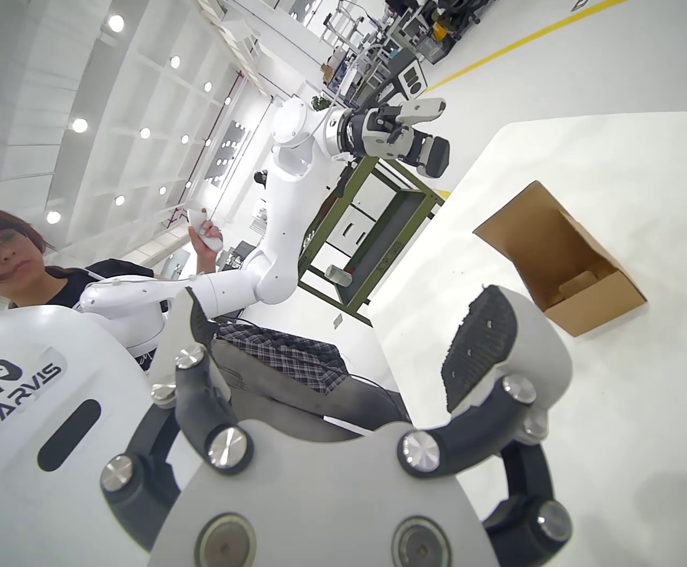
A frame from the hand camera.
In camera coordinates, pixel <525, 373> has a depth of 6.9 centimeters.
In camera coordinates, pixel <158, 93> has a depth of 407.5 centimeters.
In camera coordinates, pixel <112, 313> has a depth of 39.4 centimeters.
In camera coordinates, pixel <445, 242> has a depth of 61.1 centimeters.
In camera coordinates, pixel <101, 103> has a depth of 334.9 centimeters.
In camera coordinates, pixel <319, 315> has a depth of 300.2 centimeters.
